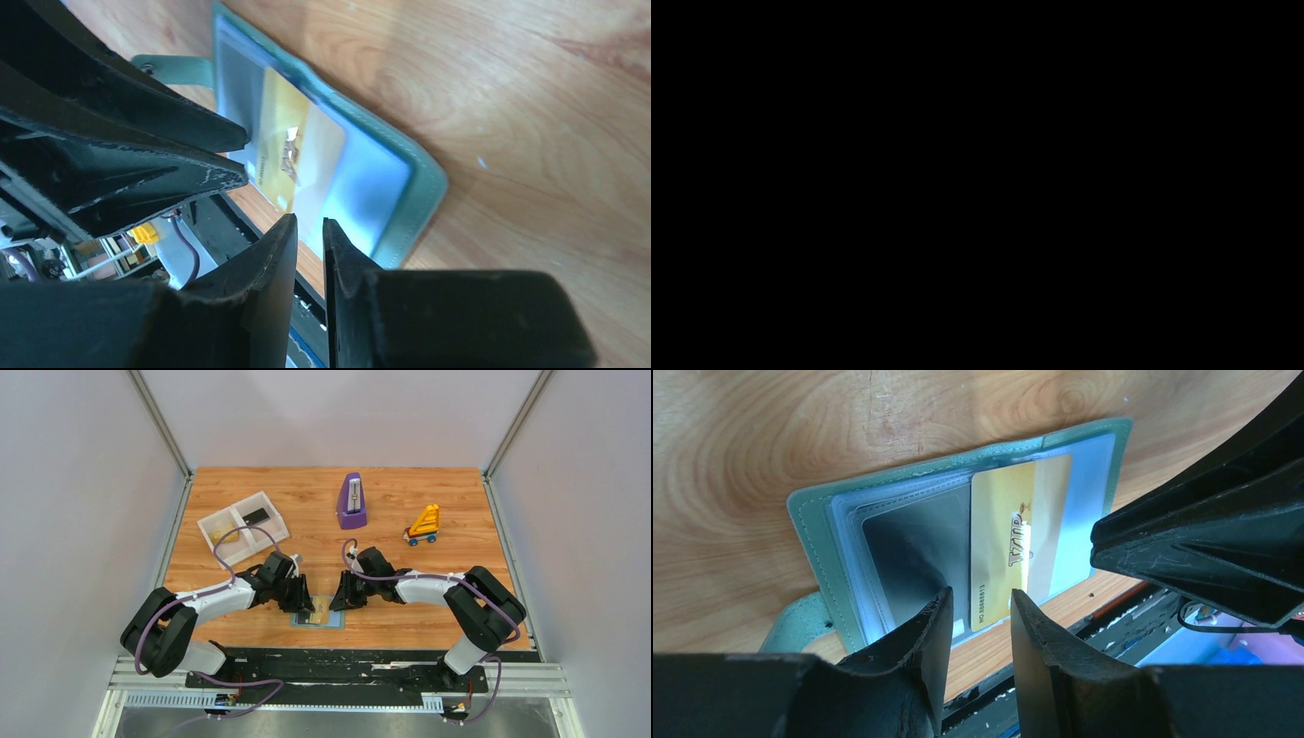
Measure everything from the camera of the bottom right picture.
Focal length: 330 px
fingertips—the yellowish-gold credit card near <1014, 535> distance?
About 3 cm

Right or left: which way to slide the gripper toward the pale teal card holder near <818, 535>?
Left

